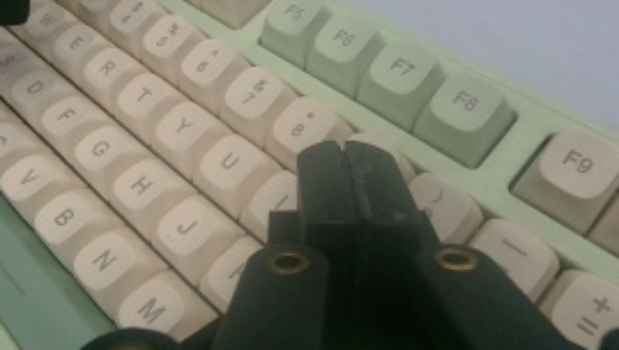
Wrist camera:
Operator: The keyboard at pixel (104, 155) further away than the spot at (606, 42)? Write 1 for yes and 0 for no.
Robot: 0
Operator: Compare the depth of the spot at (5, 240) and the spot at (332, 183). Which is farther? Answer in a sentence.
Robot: For the spot at (5, 240) versus the spot at (332, 183), the deeper object is the spot at (5, 240).
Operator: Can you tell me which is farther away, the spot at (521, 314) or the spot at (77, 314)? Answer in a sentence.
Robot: As for the spot at (521, 314) and the spot at (77, 314), the farther away is the spot at (77, 314).
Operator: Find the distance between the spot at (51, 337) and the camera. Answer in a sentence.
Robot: The spot at (51, 337) is at a depth of 0.111 m.
